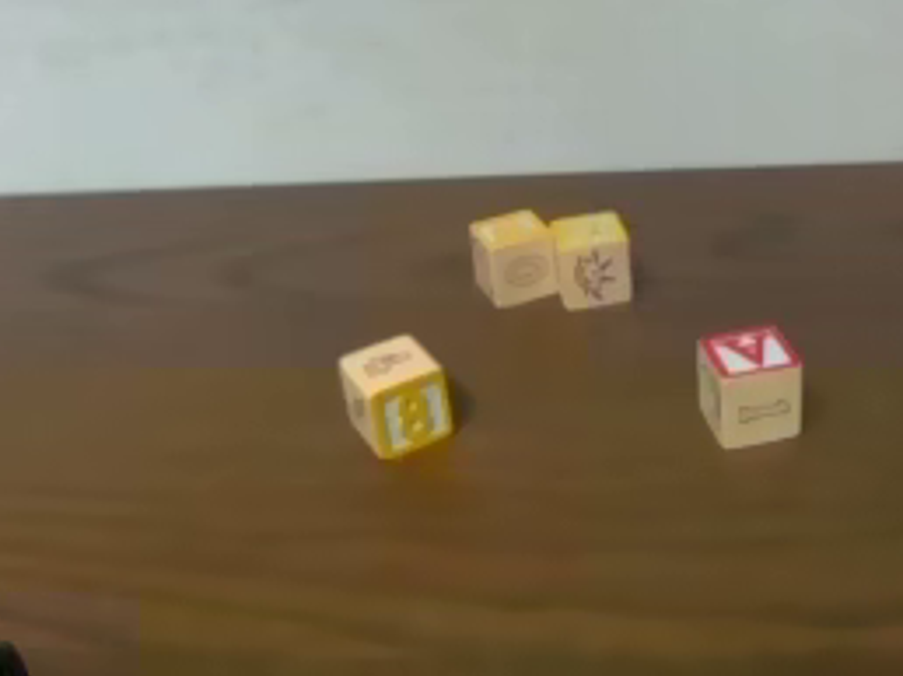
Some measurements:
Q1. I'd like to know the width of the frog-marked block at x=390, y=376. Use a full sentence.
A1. A grasp on the frog-marked block at x=390, y=376 requires a jaw opening of about 34 millimetres.

